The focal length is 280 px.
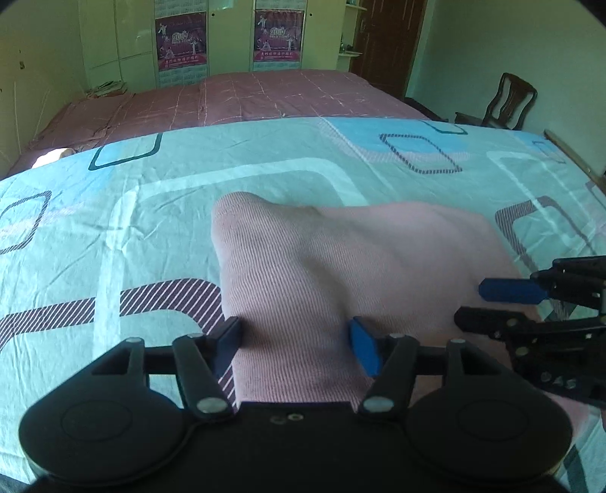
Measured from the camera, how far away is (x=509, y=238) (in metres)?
0.273

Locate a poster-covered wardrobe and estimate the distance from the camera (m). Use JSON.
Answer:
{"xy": [227, 38], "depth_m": 1.595}

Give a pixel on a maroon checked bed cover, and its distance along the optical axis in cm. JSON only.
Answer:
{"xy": [264, 99], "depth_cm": 108.2}

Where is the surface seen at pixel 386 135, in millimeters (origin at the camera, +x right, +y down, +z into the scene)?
(137, -188, 391)

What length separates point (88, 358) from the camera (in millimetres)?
149

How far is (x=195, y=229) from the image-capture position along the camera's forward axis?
23.5 cm

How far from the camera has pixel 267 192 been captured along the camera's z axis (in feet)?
0.897

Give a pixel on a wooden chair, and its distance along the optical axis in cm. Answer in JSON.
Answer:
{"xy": [508, 102], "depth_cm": 160.6}

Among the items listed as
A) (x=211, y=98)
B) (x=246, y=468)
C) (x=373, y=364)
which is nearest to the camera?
(x=246, y=468)

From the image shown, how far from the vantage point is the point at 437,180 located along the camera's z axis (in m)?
0.326

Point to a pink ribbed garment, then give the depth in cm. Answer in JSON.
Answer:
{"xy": [341, 265], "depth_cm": 17.1}

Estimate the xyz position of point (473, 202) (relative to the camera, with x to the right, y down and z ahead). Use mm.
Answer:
(227, -71, 308)

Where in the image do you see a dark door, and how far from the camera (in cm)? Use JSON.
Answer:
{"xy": [390, 41], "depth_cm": 224.9}

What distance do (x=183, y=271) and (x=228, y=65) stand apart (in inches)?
86.91

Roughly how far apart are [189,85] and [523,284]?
1777 mm

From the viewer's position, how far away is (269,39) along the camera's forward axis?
5.546ft

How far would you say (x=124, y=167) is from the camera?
289 mm

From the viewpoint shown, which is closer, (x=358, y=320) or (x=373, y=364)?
(x=373, y=364)

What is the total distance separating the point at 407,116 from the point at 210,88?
969 millimetres

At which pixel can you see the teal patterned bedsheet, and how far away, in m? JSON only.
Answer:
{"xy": [151, 227], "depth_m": 0.232}

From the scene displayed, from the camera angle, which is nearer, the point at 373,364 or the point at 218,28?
the point at 373,364

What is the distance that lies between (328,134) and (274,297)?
0.989 ft

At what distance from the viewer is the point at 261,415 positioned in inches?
2.26
